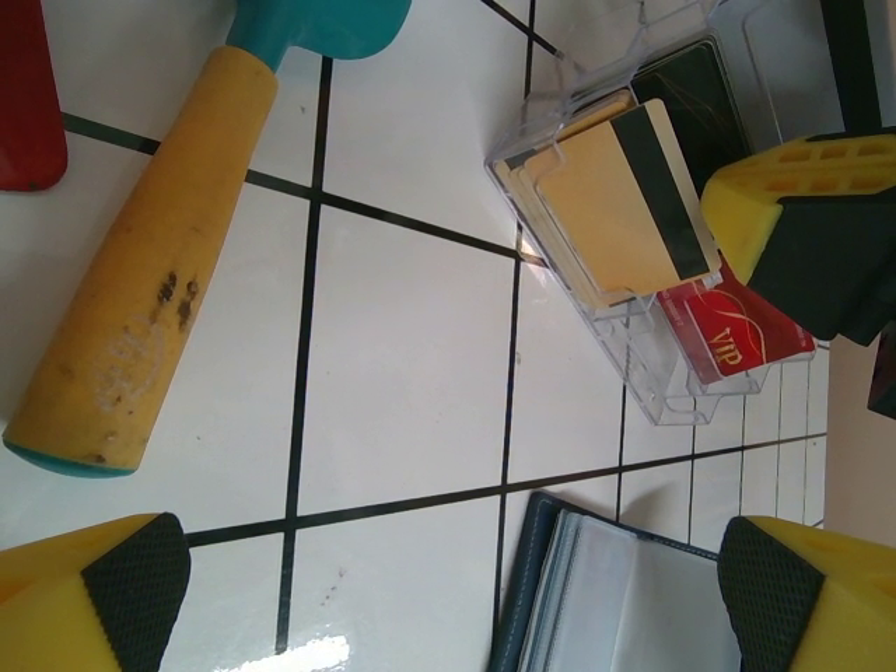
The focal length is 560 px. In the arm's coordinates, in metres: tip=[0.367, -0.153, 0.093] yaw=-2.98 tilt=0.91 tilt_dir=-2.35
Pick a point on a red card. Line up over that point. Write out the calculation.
Red card: pixel (737, 336)
Spot straight below the gripper: (234, 468)
Offset right in the picture: about 0.246 m
Offset up in the picture: about 0.040 m
Picture right, in the arm's axes = (cos(yaw), sin(yaw)) = (cos(-2.98), sin(-2.98)) = (-0.987, -0.161)
Picture up, in the arm's axes = (-sin(yaw), cos(yaw)) = (0.161, -0.987)
Move = offset right * picture right + offset up * picture up = 0.246 * (-0.987, -0.161) + 0.040 * (0.161, -0.987) = (-0.236, -0.079) m
New position = tip + move = (0.367, -0.153) + (-0.236, -0.079) = (0.131, -0.232) m
Distance to move = sqrt((-0.236)^2 + (-0.079)^2) = 0.249 m
Lined up before moving (within 0.02 m)? 0.249 >= 0.02, so no
